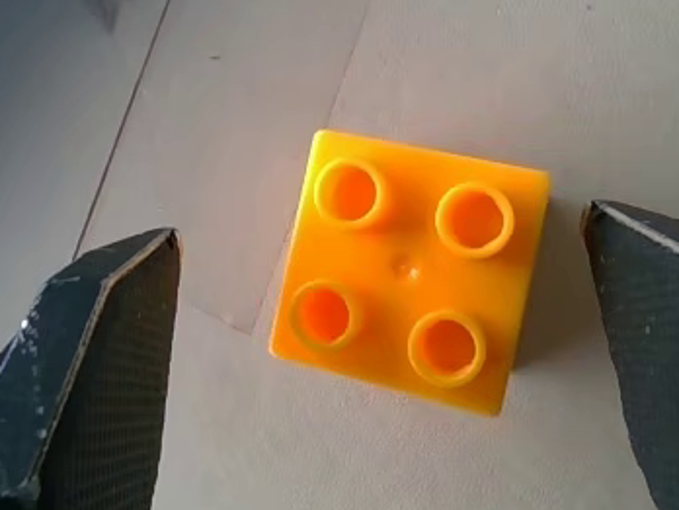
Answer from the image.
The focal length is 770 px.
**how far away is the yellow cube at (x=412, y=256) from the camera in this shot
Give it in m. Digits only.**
0.095

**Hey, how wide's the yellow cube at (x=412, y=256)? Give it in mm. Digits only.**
29

